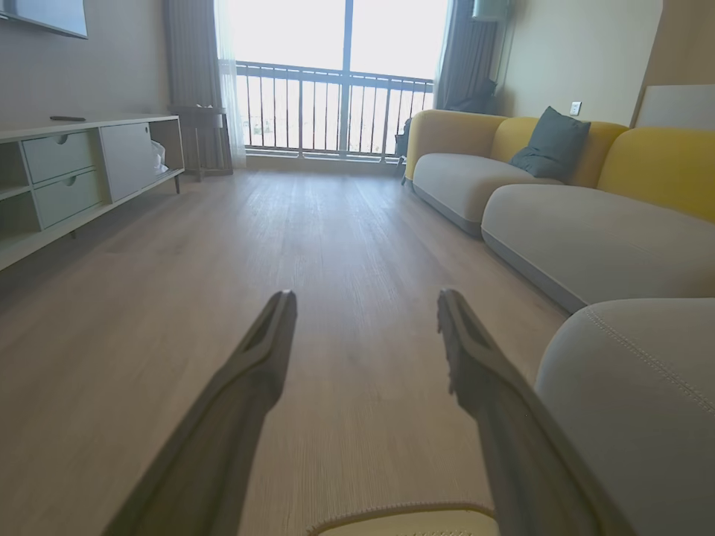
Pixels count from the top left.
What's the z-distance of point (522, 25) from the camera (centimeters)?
Around 268 cm.
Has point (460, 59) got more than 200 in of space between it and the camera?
Nope.
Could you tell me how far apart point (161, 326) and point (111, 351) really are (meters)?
About 0.14 m.
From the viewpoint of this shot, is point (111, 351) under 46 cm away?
Nope.
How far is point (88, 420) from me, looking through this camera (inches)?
30 in.
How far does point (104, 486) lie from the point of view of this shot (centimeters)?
It's roughly 63 cm from the lens.
